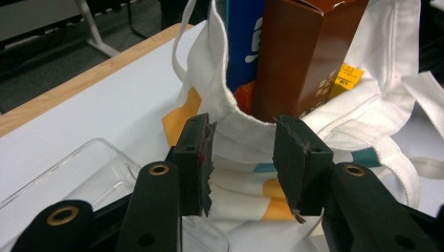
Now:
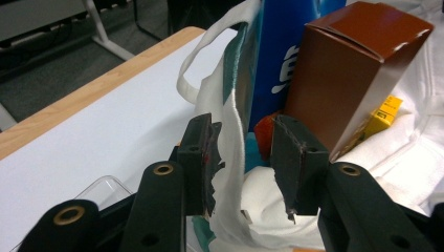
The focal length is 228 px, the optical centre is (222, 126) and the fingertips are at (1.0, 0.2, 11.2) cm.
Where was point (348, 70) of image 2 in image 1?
[302, 31]
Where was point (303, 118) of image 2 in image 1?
[273, 83]
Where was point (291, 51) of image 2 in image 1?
[260, 22]
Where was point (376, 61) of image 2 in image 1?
[319, 15]
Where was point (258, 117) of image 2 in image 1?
[235, 85]
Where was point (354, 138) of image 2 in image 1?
[318, 100]
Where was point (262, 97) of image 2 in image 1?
[237, 65]
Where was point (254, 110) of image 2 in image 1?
[231, 78]
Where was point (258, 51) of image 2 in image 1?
[227, 19]
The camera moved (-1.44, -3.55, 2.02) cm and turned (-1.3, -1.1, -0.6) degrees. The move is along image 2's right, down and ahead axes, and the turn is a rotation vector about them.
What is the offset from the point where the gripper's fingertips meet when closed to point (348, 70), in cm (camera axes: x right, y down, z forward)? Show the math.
Match in image 1: (302, 31)
Lens distortion: small
With the camera's turn undone = (302, 31) rotated by (1.3, 1.1, 0.6) degrees = (309, 25)
Disparity in y = 25 - 70 = -45 px
Pixels from centre = 25 - 126 = -101 px
Depth = (focal length × move down - pixels from centre × move ahead) / disparity = (228 × (-3.55) - (-101) × 2.02) / (-45) = (-809.4 - (-204.02)) / (-45) = -605.38 / (-45) = 13.5 cm
Right of the camera = (x - centre x) × depth / focal length = (348 - 222) × 13.5 / 228 = 7.5 cm
Down from the camera = (y - centre y) × depth / focal length = (70 - 126) × 13.5 / 228 = -3.3 cm
Offset = (right, down, depth) - fingertips = (7.5, -3.3, 13.5) - (1.0, 0.2, 11.2) = (6.5, -3.5, 2.3) cm
Between the fingers? no
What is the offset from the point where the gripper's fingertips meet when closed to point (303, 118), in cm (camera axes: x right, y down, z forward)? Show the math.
Match in image 1: (273, 83)
Lens distortion: small
With the camera's turn undone = (273, 83) rotated by (1.3, 1.1, 0.6) degrees = (278, 78)
Disparity in y = 78 - 118 = -40 px
Pixels from centre = 78 - 126 = -48 px
Depth = (focal length × move down - pixels from centre × move ahead) / disparity = (228 × (-3.55) - (-48) × 2.02) / (-40) = (-809.4 - (-96.96)) / (-40) = -712.44 / (-40) = 17.8 cm
Right of the camera = (x - centre x) × depth / focal length = (303 - 222) × 17.8 / 228 = 6.3 cm
Down from the camera = (y - centre y) × depth / focal length = (118 - 126) × 17.8 / 228 = -0.6 cm
Offset = (right, down, depth) - fingertips = (6.3, -0.6, 17.8) - (1.0, 0.2, 11.2) = (5.3, -0.8, 6.6) cm
Between the fingers? no
